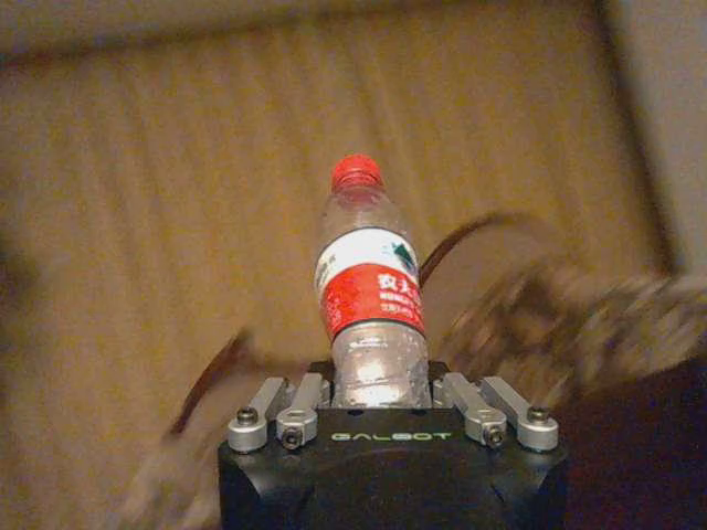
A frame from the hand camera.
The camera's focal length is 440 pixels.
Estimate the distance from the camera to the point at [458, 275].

1.36 m

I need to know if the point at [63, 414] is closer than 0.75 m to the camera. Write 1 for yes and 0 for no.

0

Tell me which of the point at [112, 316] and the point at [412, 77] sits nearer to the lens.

the point at [112, 316]

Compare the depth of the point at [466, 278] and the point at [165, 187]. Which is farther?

the point at [165, 187]

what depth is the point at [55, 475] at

1.41 m

